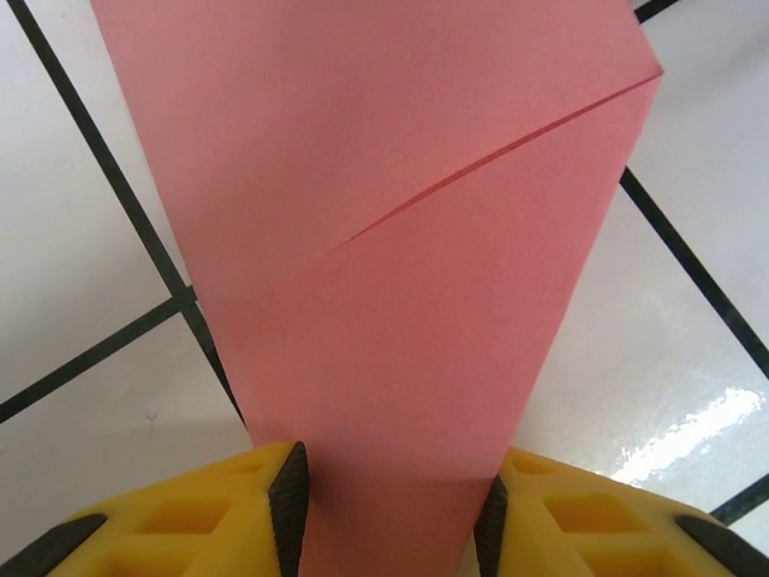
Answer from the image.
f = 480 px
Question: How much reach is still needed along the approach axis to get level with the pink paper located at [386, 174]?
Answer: 37 millimeters

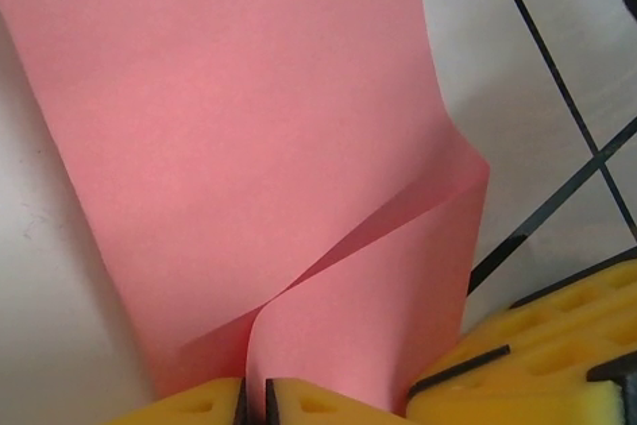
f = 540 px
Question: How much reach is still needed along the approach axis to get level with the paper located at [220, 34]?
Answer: 40 millimeters

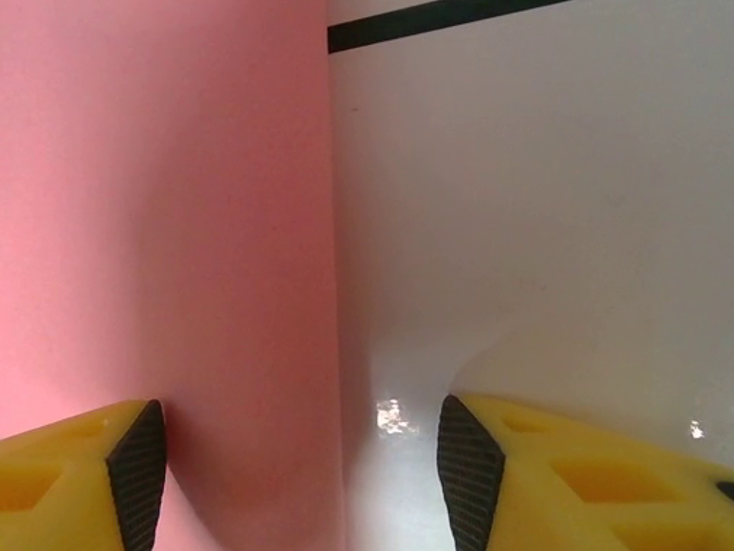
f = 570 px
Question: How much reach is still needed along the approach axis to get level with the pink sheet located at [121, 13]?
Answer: 33 millimeters

